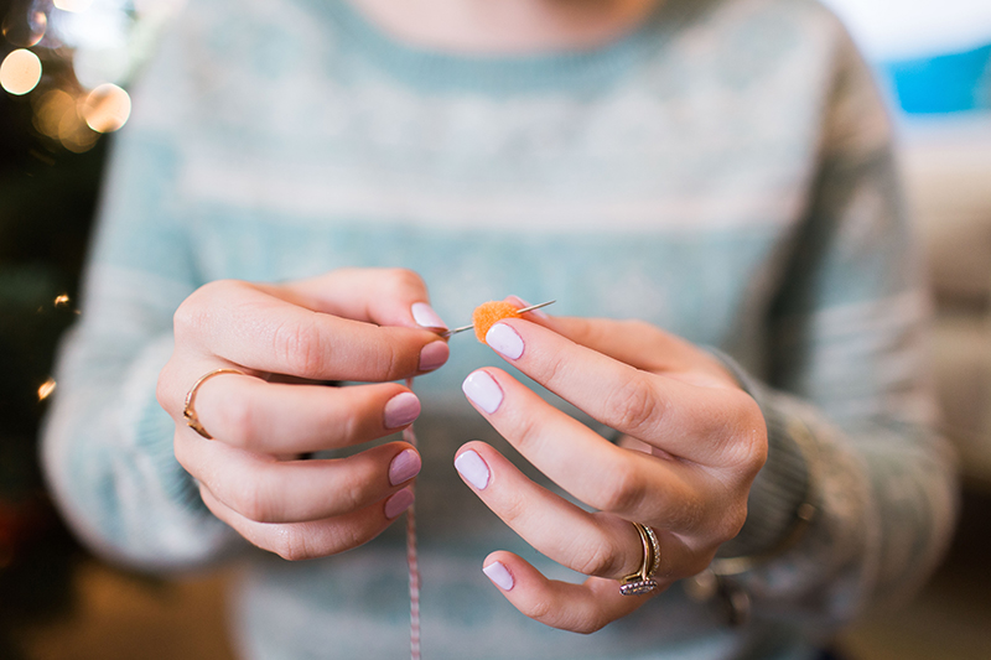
**How far is the metal needle at [518, 311] from where the picture was taken (centimeters)? Reply in plain English.**
Somewhere near 26.1 centimeters.

**Which is closest to the camera between the stacked ring at [647, 565] and the sweater cuff at [774, 481]? Reply in plain English.**
Should be the stacked ring.

**If I drew a straight line from the stacked ring at [647, 565] to the gold ring at [192, 400], how long would it be (centimeters)? Reply in plain English.**
Roughly 15.7 centimeters.

**Please identify which of the spot at pixel [513, 229] and the gold ring at [192, 400] is nearest the camera. Reply in plain English.**
The gold ring at [192, 400] is closest.

**The spot at pixel [103, 344]: less than 20 centimeters from camera?**
Nope

**From where the camera stands, is the spot at pixel [684, 412] or the spot at pixel [466, 533] closer? Reply in plain English.**
The spot at pixel [684, 412] sits closer.

**distance the sweater cuff at [774, 481] and the metal needle at [518, 311]
Answer in centimeters. Reply in plain English.**
It comes to 13.9 centimeters.

